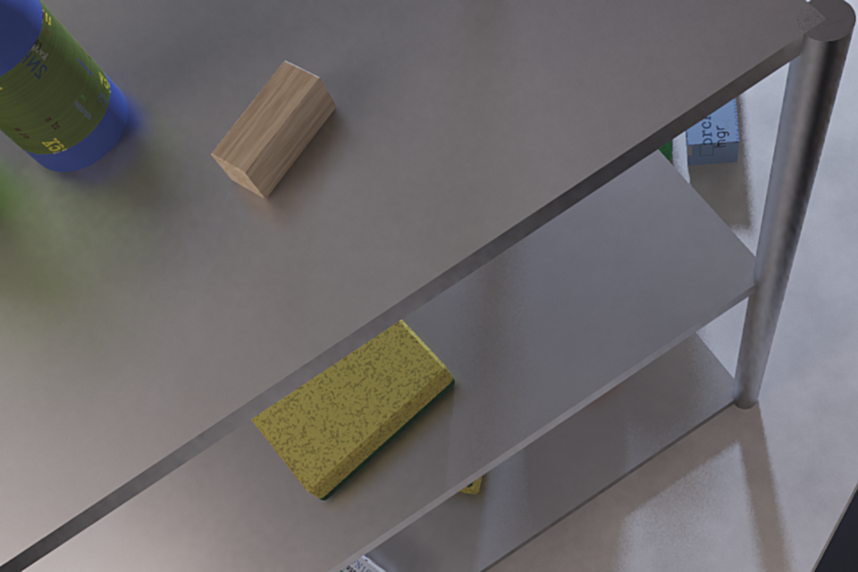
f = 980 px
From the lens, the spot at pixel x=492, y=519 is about 79.4 cm away.
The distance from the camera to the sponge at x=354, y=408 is 57.5 cm.
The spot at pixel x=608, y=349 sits 58.1 cm from the camera.
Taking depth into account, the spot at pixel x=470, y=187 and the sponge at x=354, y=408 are 23.8 cm apart.
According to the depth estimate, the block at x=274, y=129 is 37.8 cm from the camera.
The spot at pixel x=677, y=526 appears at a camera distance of 77.3 cm.
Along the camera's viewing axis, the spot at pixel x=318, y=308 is 36.6 cm out.
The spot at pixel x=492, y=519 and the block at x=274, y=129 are 49.8 cm apart.
